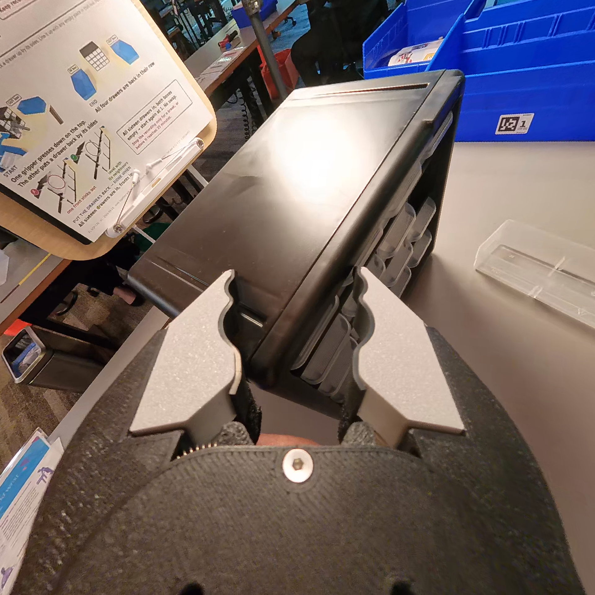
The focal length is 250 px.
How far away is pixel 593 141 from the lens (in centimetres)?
35.3

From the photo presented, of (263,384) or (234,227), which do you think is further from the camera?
(234,227)

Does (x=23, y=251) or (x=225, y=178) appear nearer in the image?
(x=225, y=178)

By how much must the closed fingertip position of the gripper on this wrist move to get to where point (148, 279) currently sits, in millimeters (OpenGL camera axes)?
(-109, -3, -30)

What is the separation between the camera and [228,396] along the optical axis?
6.9cm

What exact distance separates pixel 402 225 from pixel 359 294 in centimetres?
13.6

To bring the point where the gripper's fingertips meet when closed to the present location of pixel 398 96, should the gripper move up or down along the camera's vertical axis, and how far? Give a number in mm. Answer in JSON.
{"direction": "up", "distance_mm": 136}

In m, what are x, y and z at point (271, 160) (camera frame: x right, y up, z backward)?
(-0.021, 0.112, -0.204)

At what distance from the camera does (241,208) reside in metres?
0.185

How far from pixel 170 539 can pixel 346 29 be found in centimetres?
266.6

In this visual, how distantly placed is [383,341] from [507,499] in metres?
0.046

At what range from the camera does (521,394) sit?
24.9 centimetres

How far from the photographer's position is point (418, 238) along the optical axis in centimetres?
26.7

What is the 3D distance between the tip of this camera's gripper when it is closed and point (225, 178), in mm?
122

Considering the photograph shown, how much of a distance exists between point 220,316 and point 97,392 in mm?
494

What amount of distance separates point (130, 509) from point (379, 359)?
6.8 cm

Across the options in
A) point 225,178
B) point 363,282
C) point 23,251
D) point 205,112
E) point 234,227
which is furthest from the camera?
point 23,251

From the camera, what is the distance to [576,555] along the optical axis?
0.193 m

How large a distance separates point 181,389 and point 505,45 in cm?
72.4

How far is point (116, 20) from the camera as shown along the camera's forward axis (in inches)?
12.57

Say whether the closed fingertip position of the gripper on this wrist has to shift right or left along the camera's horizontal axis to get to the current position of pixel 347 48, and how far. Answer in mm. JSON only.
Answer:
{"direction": "right", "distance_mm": 377}

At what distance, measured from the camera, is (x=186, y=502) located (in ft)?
0.149

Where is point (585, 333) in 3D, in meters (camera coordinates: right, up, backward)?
(0.295, -0.037, -0.256)

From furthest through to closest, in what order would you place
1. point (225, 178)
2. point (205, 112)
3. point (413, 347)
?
point (205, 112) > point (225, 178) > point (413, 347)

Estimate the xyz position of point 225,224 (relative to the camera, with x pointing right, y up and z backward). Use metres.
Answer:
(-0.052, 0.053, -0.182)

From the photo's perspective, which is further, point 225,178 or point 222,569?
point 225,178

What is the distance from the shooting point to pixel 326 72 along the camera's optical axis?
201.6 cm
